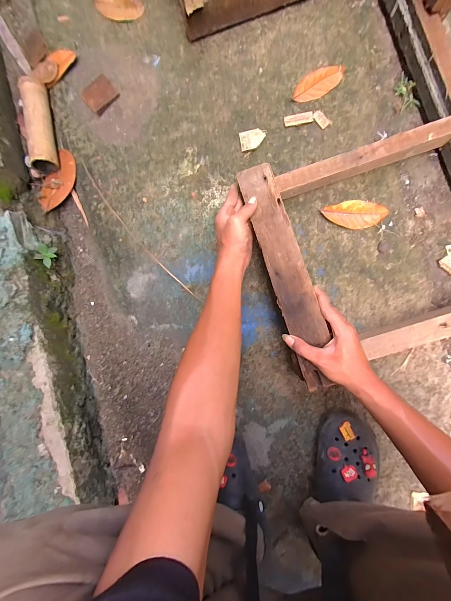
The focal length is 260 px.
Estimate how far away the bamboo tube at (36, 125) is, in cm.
55.9
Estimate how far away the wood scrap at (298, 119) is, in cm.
52.6
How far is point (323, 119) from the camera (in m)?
0.524
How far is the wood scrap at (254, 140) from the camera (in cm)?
52.7
